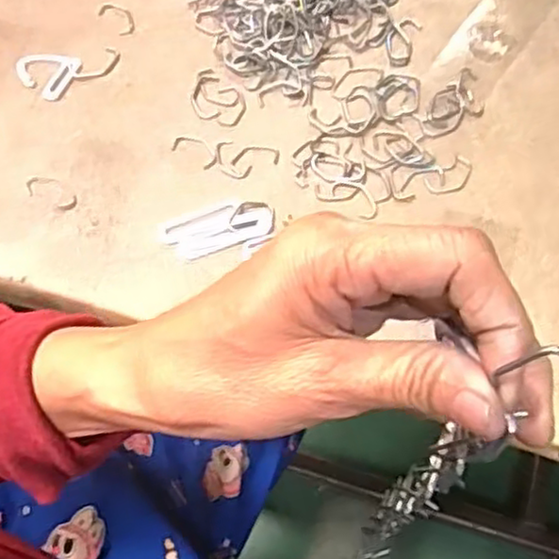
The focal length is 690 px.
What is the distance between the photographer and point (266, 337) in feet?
0.605

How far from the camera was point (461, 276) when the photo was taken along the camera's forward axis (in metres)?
0.168

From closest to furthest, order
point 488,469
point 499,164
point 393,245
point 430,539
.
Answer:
point 393,245, point 499,164, point 488,469, point 430,539

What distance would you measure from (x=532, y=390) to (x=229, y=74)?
0.351 meters

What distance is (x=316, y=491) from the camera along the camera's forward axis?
1.124 m

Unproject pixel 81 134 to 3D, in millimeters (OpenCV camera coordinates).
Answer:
(-133, -97, 467)

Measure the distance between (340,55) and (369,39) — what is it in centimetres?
2.4

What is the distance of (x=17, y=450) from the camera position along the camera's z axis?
248 millimetres

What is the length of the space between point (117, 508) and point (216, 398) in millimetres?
307

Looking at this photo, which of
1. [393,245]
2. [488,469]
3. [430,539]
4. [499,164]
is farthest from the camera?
[430,539]

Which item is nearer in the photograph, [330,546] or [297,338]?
[297,338]

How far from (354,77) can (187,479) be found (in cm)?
33.4

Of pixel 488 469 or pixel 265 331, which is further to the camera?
pixel 488 469

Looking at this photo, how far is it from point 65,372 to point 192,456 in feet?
1.161

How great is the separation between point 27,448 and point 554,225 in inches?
12.47

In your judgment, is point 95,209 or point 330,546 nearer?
point 95,209

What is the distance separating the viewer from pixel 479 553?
42.75 inches

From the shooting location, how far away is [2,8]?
51.7 centimetres

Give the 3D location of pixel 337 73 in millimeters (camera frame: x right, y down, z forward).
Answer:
(39, -140, 468)

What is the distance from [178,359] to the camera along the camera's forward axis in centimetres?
19.7

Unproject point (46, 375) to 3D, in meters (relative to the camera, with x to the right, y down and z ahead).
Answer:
(-0.077, 0.032, 0.231)

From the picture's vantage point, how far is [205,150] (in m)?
0.454

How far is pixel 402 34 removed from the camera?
47.5cm
